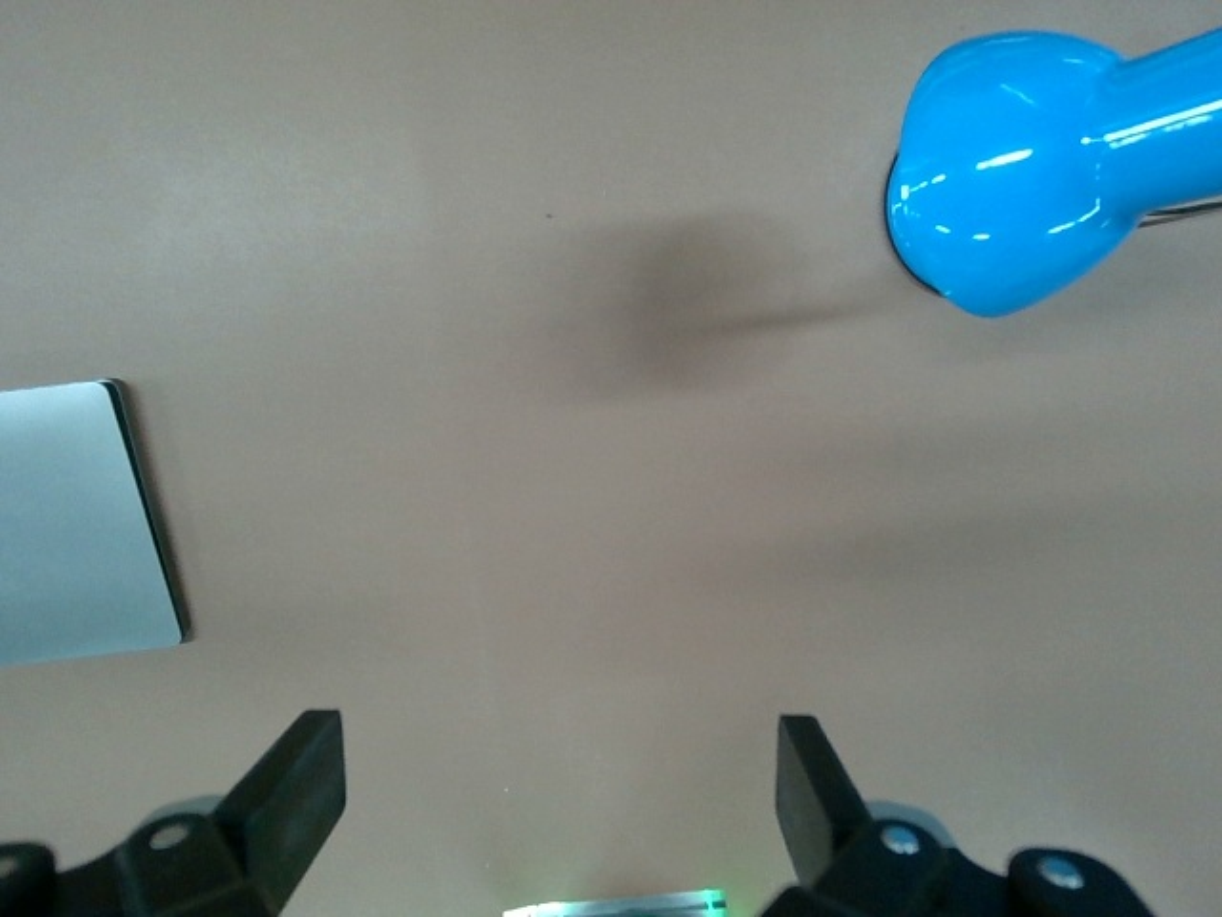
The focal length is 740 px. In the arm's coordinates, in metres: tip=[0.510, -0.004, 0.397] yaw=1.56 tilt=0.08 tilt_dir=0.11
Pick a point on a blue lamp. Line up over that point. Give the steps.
Blue lamp: pixel (1041, 142)
Going straight down, the gripper lands at: (590, 437)
Offset right in the picture ≈ 0.173 m
Offset up in the picture ≈ 0.151 m
Picture right, in the arm's axes = (cos(yaw), sin(yaw)) = (cos(1.56), sin(1.56)) = (0.011, 1.000)
Picture up, in the arm's axes = (-sin(yaw), cos(yaw)) = (-1.000, 0.011)
Move = offset right × picture right + offset up × picture up = 0.173 × (0.011, 1.000) + 0.151 × (-1.000, 0.011) = (-0.149, 0.175) m
New position = tip + move = (0.510, -0.004) + (-0.149, 0.175) = (0.361, 0.171) m
Length of the move = √((-0.149)² + 0.175²) = 0.230 m
Lined up before moving (within 0.02 m)? 0.230 ≥ 0.02, so no
